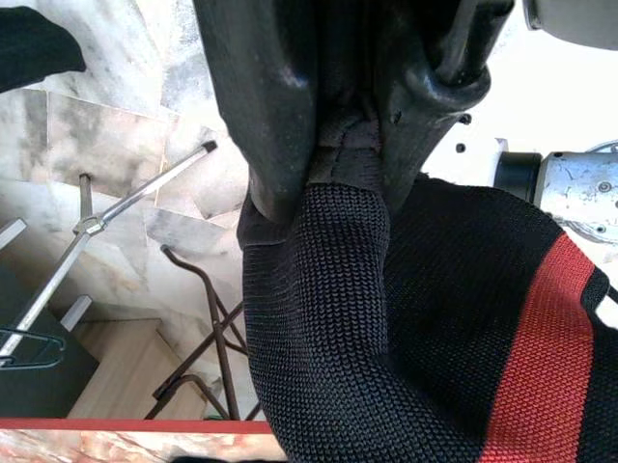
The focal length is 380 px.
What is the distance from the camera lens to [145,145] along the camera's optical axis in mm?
1043

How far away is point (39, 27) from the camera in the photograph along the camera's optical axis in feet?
2.487

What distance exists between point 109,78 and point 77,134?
21.1 cm

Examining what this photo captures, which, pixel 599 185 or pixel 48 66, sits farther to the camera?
pixel 48 66

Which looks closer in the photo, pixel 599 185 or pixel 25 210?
pixel 599 185

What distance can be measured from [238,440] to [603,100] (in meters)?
1.007

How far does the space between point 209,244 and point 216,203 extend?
0.172 meters

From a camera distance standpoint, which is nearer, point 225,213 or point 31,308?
point 31,308

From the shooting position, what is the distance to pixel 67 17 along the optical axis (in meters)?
0.875

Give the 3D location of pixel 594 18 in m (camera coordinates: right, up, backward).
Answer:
(0.218, 0.169, -0.292)

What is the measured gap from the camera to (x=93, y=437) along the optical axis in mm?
623

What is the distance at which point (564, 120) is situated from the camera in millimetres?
880

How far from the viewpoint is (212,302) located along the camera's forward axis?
1.084 m

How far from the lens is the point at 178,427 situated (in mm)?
586

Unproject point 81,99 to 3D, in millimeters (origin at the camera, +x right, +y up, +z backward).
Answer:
(-589, 362, -989)

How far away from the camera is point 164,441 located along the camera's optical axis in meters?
0.597

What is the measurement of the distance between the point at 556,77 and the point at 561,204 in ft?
2.525

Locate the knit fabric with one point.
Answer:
(337, 319)
